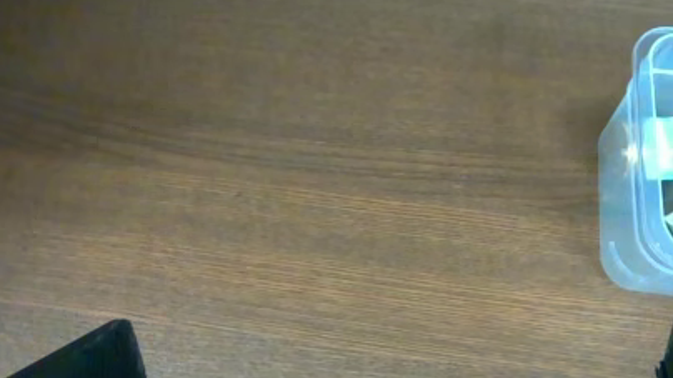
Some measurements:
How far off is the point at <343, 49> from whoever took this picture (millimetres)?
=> 400 mm.
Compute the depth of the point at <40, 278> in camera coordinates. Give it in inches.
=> 14.2 in.
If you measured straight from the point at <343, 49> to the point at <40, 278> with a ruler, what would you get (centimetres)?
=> 24.7 cm.
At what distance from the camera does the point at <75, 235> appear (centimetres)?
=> 36.9 cm.
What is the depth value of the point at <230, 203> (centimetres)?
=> 36.5 cm.
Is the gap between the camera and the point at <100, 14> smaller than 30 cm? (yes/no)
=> No.
